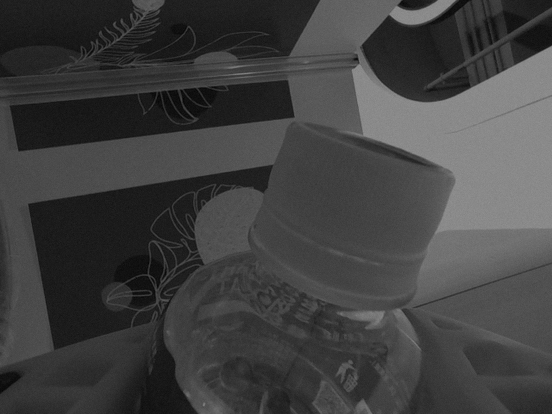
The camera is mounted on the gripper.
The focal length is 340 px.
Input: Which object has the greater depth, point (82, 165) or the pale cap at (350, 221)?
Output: Point (82, 165)
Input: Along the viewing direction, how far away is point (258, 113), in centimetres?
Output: Roughly 83.5 centimetres
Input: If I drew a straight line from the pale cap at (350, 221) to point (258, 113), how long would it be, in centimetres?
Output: Roughly 80.2 centimetres
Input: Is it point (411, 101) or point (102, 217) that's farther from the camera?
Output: Point (411, 101)
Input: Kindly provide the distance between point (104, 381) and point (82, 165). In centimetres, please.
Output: Roughly 77.7 centimetres
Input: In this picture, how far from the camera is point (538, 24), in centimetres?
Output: Roughly 162.8 centimetres
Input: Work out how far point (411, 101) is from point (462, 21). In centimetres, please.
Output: Roughly 54.1 centimetres
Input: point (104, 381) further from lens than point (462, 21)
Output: No
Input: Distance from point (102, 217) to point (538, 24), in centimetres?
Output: Roughly 207.9 centimetres
